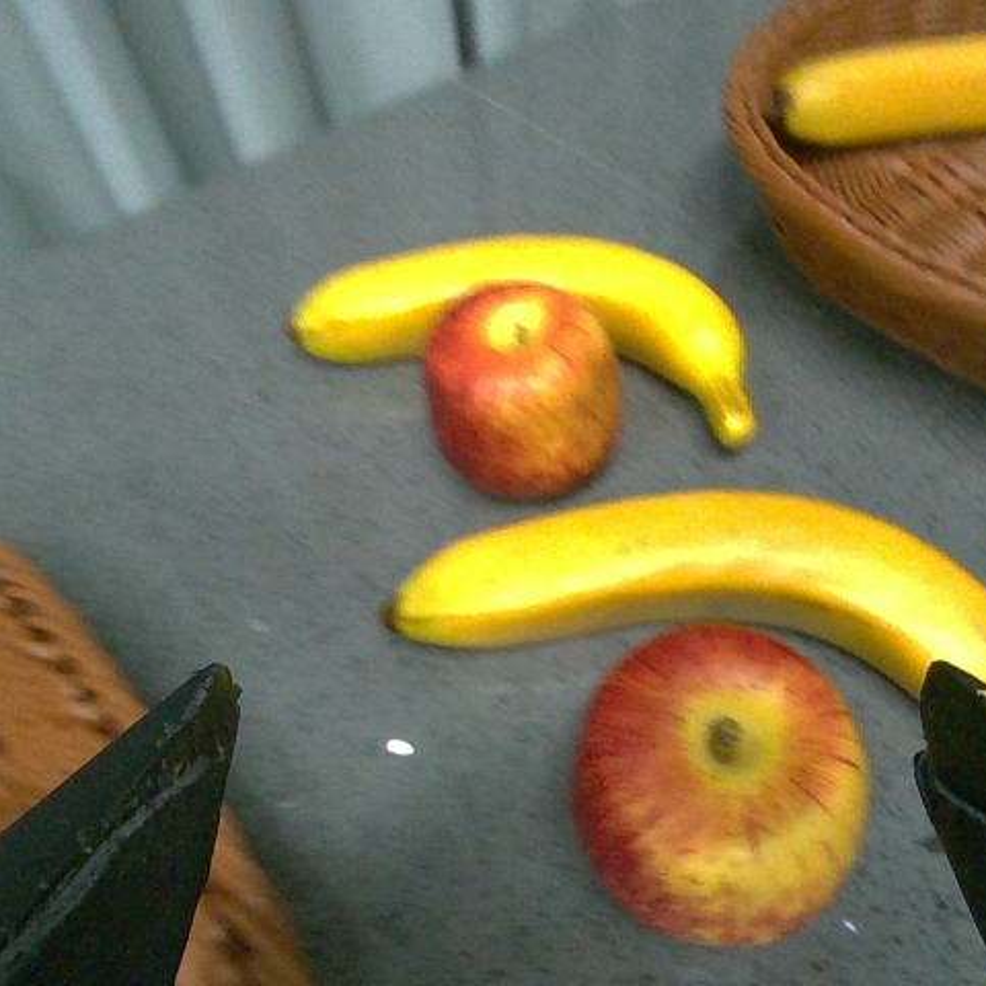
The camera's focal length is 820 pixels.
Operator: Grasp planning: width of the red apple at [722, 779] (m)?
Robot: 0.064 metres
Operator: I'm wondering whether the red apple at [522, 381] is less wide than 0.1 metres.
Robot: Yes
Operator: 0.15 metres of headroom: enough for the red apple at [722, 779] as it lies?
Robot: Yes
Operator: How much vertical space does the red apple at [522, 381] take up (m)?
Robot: 0.064 metres
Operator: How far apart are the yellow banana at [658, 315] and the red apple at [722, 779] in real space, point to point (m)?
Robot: 0.188 metres
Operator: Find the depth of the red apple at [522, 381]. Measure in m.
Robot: 0.257 metres
